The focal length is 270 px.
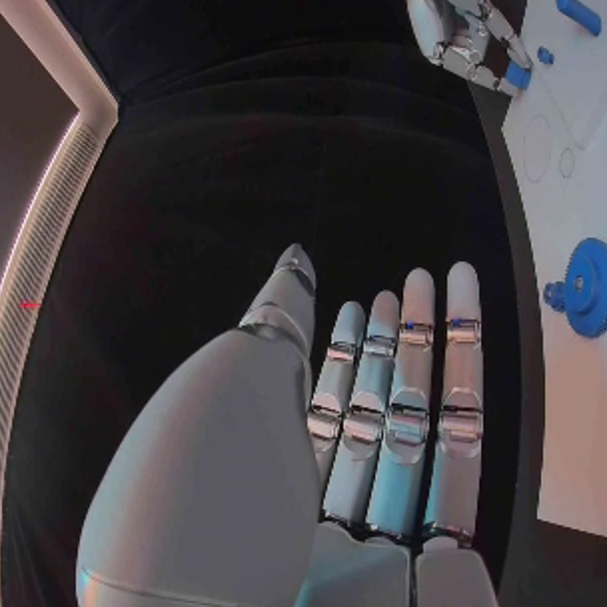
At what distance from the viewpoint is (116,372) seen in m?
0.667

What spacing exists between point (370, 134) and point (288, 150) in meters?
0.245

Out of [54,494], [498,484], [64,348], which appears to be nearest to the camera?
[498,484]

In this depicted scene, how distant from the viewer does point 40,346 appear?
802 millimetres

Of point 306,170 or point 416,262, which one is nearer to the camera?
point 416,262

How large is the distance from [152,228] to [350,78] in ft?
2.624

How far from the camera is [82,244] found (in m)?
0.926

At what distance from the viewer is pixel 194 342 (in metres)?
0.642

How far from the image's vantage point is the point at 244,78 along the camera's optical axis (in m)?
1.010

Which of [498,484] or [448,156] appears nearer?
[498,484]

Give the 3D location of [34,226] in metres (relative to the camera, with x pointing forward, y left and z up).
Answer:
(0.902, 1.257, 0.365)

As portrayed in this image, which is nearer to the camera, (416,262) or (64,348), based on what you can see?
(416,262)

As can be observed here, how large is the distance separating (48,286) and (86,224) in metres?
0.301

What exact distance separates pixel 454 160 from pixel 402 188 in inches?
7.59

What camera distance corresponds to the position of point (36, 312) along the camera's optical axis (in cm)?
87.2

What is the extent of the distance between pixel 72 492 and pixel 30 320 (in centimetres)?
72.9

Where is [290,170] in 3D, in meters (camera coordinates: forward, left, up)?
(0.766, 0.031, 0.307)

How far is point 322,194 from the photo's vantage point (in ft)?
2.346

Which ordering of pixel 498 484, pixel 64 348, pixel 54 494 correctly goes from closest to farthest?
pixel 498 484 → pixel 54 494 → pixel 64 348

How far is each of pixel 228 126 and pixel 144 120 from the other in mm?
593

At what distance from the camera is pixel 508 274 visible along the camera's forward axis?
0.566 m

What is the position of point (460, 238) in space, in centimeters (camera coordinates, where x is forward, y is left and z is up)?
(61.2, -37.9, 13.5)

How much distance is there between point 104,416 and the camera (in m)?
0.628
